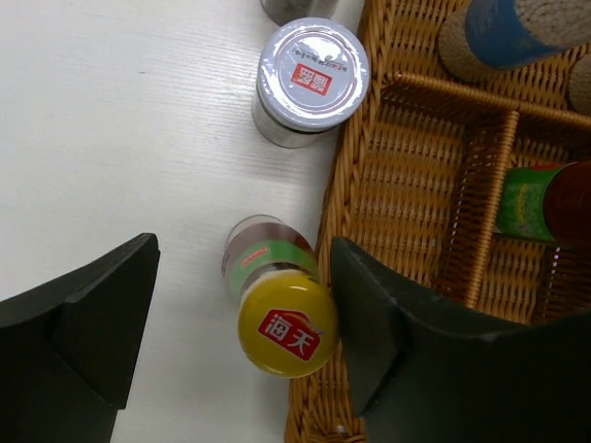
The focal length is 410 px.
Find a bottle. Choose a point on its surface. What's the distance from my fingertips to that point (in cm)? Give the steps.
Where the fingertips would meet: pixel (241, 245), depth ≈ 14.9 cm
Bottle: pixel (547, 203), depth ≈ 23.1 cm
Ahead = object depth - fingertip depth = 23.1 - 14.9 = 8.2 cm
Right of the fingertips ≈ 17.3 cm
Down from the fingertips ≈ -1.5 cm
Total distance = √(ahead² + right² + down²) = √(8.2² + 17.3² + (-1.5)²) = 19.2 cm
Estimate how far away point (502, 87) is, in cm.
31.4
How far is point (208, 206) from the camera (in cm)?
31.1
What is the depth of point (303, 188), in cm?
31.4
